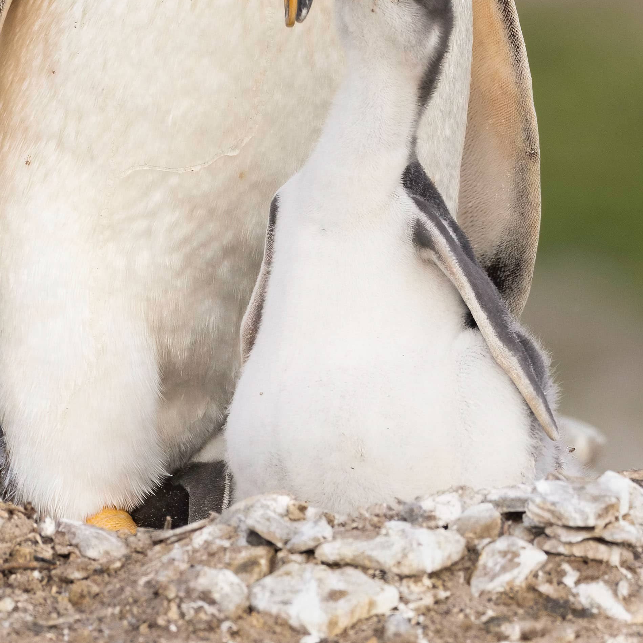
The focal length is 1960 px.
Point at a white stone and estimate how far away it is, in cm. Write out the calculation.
Position in the image: (398, 549)
Edge pixels: (316, 553), (466, 548)
Span in pixels = √((466 - 316)² + (553 - 548)²) = 150 px
Physical span ≈ 4.8 cm
Depth = focal length × physical span / span in pixels = 1960 × 4.8 / 150 = 62.7 cm
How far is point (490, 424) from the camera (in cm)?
70.9
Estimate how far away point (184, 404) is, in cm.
85.5
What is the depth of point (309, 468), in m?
0.70
